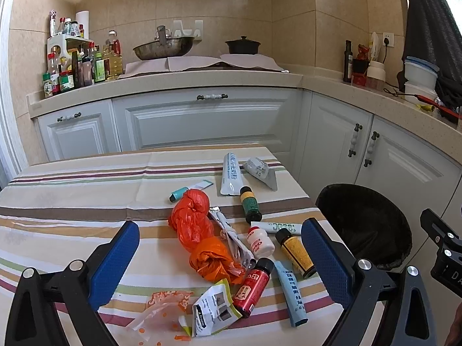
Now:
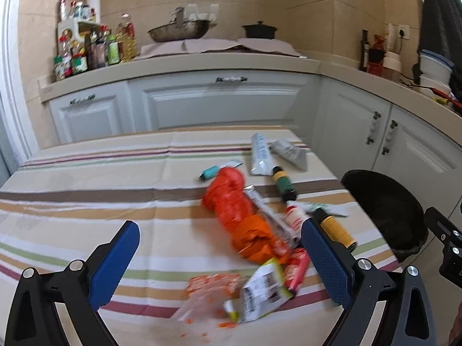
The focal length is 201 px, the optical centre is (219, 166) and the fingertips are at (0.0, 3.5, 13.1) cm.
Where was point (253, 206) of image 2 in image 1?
[216, 227]
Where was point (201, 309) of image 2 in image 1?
[155, 321]
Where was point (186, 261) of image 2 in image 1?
[151, 278]
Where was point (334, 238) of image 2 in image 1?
[295, 259]
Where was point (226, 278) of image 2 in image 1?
[181, 295]
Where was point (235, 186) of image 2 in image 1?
[198, 208]
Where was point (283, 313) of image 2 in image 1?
[237, 331]
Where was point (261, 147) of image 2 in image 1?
[231, 167]
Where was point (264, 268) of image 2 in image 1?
[215, 288]
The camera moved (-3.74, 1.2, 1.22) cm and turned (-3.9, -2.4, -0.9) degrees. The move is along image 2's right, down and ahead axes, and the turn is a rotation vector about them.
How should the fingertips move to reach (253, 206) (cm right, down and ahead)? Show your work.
Match in image 1: (216, 227)
Lens distortion: small
With the camera's turn undone = (216, 227) rotated by (3.9, 2.4, 0.9) degrees = (224, 212)
Shift in x = 224 - 253 = -29 px
Pixels from centre = 224 - 219 = 5 px
Depth = (focal length * move right - pixels from centre * move ahead) / shift = (201 * (-3.74) - 5 * 1.22) / (-29) = (-751.74 - 6.1) / (-29) = -757.84 / (-29) = 26.1 cm
Right of the camera = (x - centre x) * depth / focal length = (253 - 219) * 26.1 / 201 = 4.4 cm
Down from the camera = (y - centre y) * depth / focal length = (206 - 166) * 26.1 / 201 = 5.2 cm
From the fingertips = (right, down, depth) - fingertips = (4.4, 5.2, 26.1) - (0.0, 3.5, 13.1) = (4.4, 1.7, 13.0) cm
Between the fingers? no
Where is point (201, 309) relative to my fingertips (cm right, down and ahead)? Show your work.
Match in image 1: (155, 321)
Lens distortion: too large to triangulate
Estimated depth ≈ 12.9 cm
Right of the camera ≈ -1.4 cm
Down from the camera ≈ 11.3 cm
From the fingertips = (right, down, depth) - fingertips = (-1.4, 11.3, 12.9) - (0.0, 3.5, 13.1) = (-1.4, 7.8, -0.2) cm
Between the fingers? no
